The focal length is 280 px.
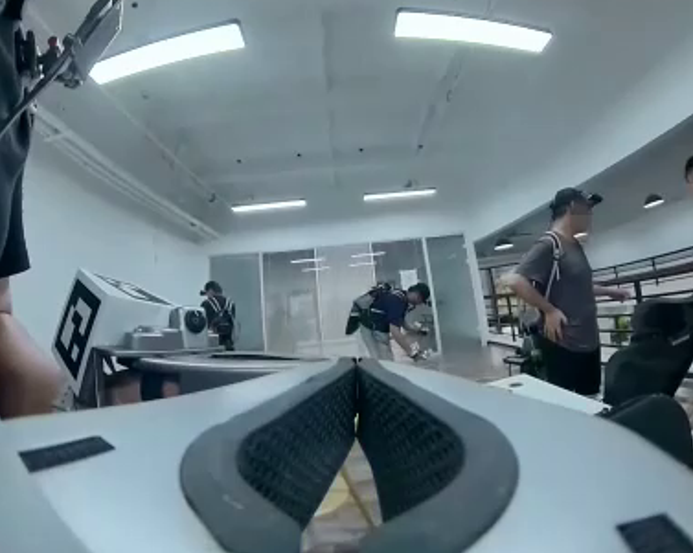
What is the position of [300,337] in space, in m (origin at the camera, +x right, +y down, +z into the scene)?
(-0.858, 1.149, 5.249)

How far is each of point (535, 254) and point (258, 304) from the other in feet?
15.804

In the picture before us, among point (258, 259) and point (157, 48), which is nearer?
point (157, 48)

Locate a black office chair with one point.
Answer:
(664, 327)

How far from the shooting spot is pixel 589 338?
116.9 centimetres

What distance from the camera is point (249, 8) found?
1.618 m

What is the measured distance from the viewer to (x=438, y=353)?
5.287 meters

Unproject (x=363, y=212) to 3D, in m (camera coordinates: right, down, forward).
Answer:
(0.329, -1.271, 5.380)

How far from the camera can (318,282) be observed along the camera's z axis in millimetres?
5310

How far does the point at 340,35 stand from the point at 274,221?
376.5cm

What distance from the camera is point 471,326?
535.7 centimetres

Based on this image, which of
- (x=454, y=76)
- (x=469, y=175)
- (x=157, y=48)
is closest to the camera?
(x=157, y=48)

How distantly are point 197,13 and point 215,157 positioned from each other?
259.9cm

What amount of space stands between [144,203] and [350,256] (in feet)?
11.736

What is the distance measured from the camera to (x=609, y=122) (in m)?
1.859

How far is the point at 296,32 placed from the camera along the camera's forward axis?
1.957m

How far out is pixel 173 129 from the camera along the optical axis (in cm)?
317.9
